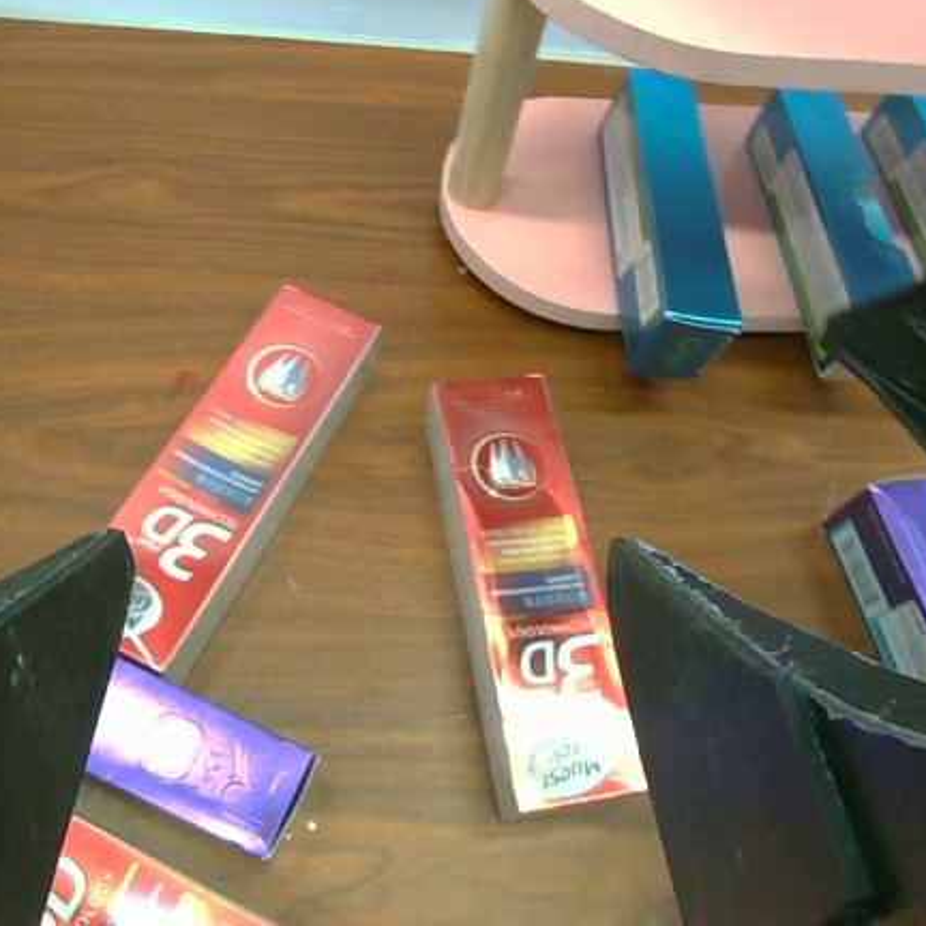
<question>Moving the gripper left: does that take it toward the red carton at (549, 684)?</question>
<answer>no</answer>
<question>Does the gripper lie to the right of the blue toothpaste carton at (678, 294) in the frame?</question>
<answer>no</answer>
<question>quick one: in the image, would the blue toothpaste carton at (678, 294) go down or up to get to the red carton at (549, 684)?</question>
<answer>down</answer>
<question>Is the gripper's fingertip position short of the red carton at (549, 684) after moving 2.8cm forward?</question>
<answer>yes</answer>
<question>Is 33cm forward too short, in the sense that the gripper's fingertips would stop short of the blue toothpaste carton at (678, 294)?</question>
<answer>no</answer>
